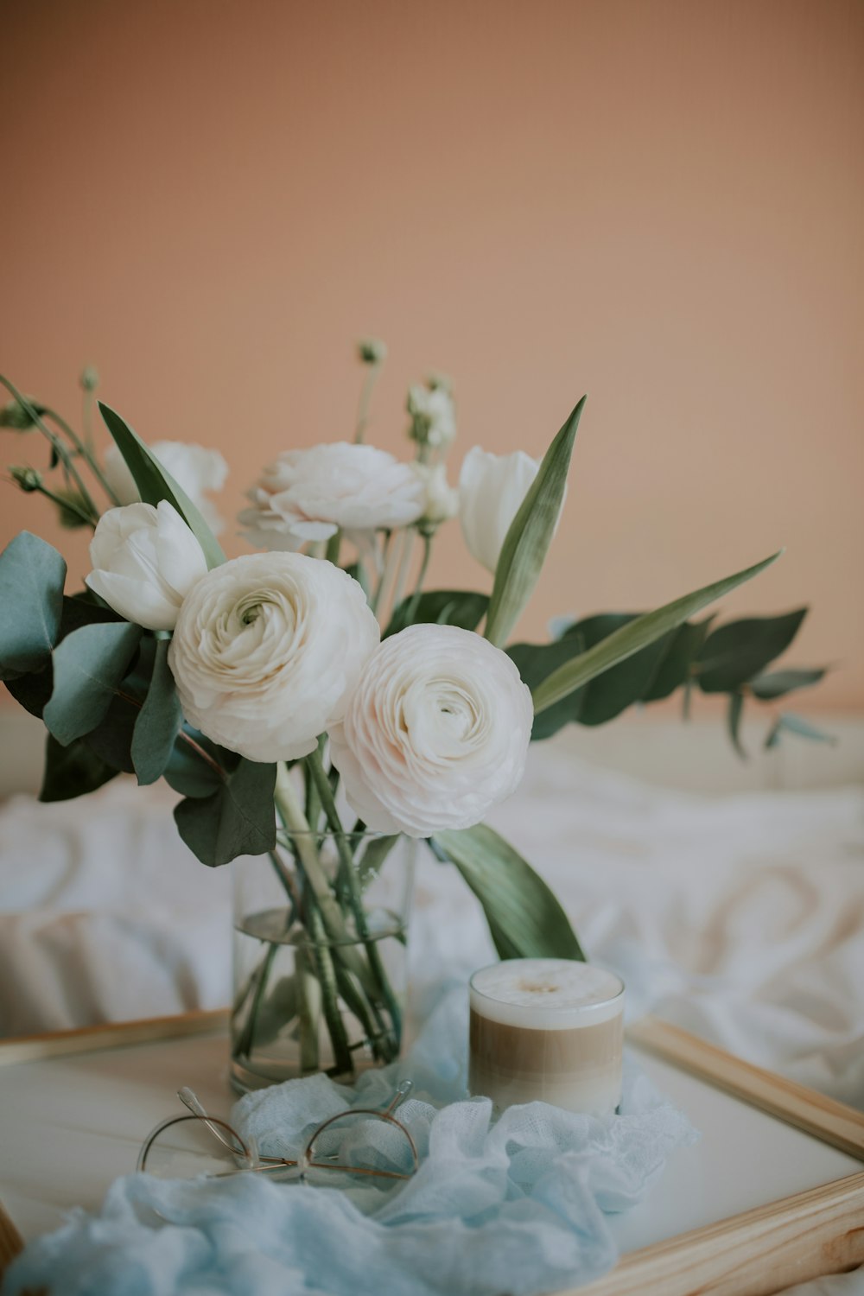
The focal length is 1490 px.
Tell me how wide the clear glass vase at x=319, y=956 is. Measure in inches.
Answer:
4 inches
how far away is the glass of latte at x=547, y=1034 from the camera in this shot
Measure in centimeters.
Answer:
71 centimeters
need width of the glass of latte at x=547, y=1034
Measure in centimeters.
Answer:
8 centimeters
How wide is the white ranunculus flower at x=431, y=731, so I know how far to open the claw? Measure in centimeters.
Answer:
9 centimeters
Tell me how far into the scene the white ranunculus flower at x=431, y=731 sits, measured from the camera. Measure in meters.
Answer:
0.64 meters
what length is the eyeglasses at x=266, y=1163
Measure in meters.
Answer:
0.13 meters
